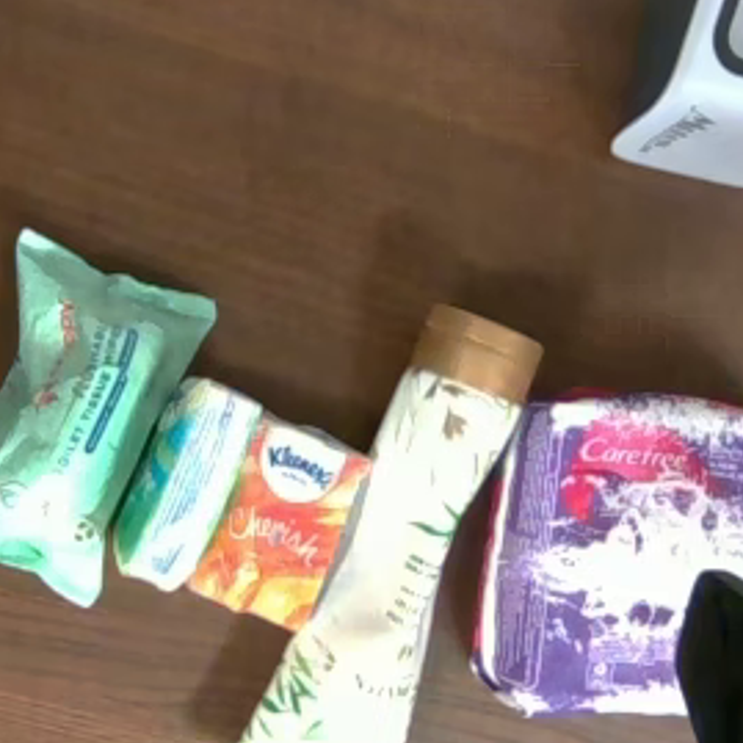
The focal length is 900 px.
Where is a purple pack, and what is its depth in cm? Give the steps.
Location: (661, 487)
Edges: (648, 711), (664, 397)
Size in pixels = √((664 − 648)² + (711 − 397)²) = 314 px
Physical size ≈ 11.9 cm
Depth = focal length × physical size / size in pixels = 900 × 11.9 / 314 = 34.1 cm
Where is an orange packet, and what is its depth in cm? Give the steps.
Location: (269, 559)
Edges: (244, 611), (322, 434)
Size in pixels = √((322 − 244)² + (611 − 434)²) = 193 px
Physical size ≈ 7.5 cm
Depth = focal length × physical size / size in pixels = 900 × 7.5 / 193 = 35.0 cm
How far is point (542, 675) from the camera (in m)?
0.333
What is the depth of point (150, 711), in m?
0.365
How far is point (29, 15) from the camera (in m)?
0.376
